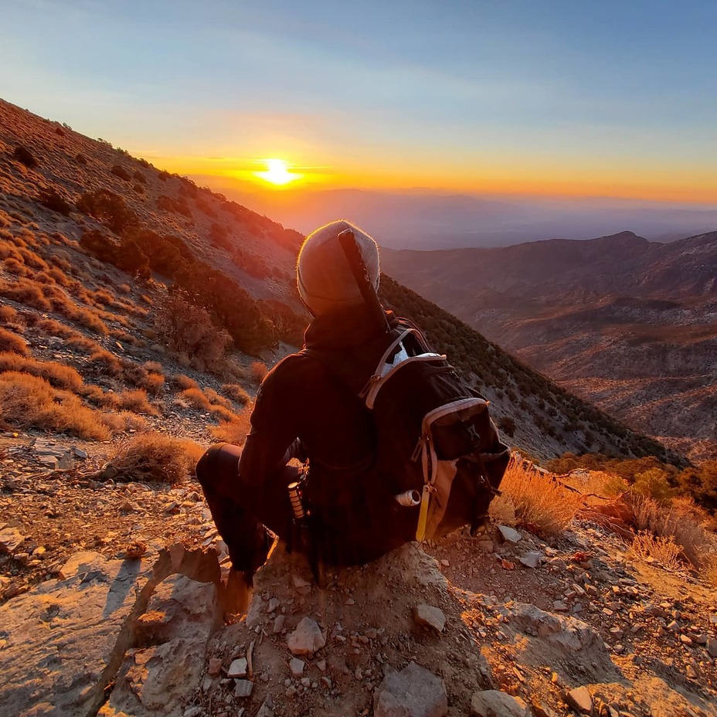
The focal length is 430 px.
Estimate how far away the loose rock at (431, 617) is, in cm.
193.2
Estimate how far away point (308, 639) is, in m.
1.776
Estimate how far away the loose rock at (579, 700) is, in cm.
170.5
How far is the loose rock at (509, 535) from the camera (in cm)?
318.7
